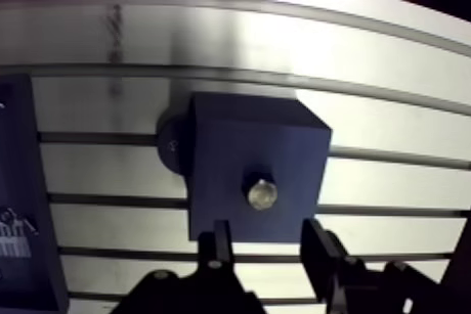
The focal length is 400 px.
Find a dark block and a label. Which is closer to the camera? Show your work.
Dark block: pixel (263, 136), depth ≈ 20.3 cm
Label: pixel (0, 238), depth ≈ 30.0 cm
Depths: 20.3 < 30.0
Closer: dark block
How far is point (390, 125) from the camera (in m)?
0.28
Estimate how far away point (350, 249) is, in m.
0.33
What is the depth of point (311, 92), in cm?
26.3
